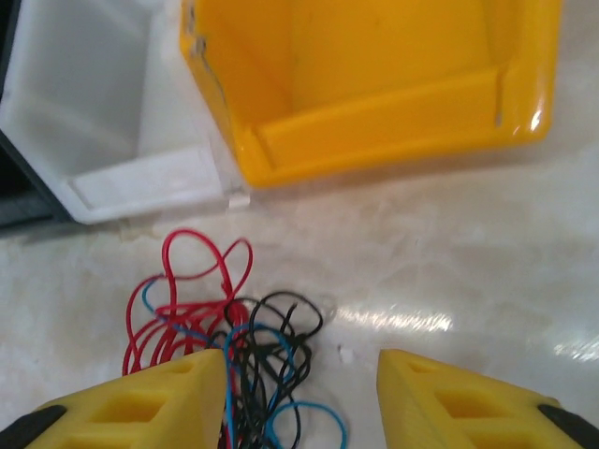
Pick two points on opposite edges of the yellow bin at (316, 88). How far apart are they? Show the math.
Physical size ≈ 12.5 cm
Opposite edges: (203, 93), (551, 93)
Apparent size = 551 − 203 = 348 px
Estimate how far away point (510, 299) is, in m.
0.143
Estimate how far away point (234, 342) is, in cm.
17.4
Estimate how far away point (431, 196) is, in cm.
16.4
